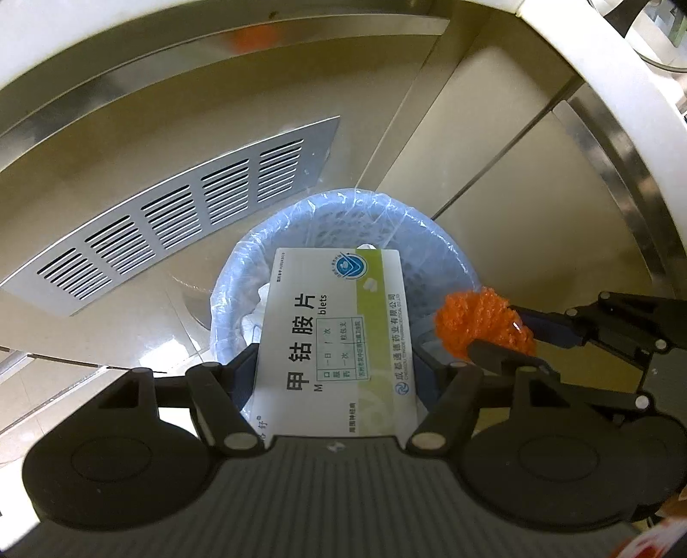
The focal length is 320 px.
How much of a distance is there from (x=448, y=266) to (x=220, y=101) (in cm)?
24.9

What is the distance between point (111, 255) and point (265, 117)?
4.75 inches

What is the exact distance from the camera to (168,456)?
0.052 metres

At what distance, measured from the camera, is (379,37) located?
0.130 meters

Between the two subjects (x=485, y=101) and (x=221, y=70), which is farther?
(x=485, y=101)

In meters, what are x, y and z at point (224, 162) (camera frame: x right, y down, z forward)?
(-0.059, -0.061, 0.159)

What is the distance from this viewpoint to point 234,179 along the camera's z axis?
17.9cm

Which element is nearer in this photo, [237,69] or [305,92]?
[237,69]

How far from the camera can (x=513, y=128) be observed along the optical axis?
0.608ft

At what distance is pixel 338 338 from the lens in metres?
0.141

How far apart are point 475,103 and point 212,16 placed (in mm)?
196

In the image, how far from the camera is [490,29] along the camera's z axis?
0.150 m

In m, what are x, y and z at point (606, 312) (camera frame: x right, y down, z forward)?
(0.154, 0.021, 0.133)

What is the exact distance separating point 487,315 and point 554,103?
14.5 cm

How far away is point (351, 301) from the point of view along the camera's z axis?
15.4 centimetres

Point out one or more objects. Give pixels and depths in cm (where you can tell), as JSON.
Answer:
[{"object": "metal vent grille", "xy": [171, 218], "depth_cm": 17.3}, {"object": "orange net", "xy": [481, 322]}, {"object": "blue trash bin", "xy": [429, 227], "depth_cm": 29.0}]

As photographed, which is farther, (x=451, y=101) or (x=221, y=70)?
(x=451, y=101)

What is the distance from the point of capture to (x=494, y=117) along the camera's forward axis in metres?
0.193
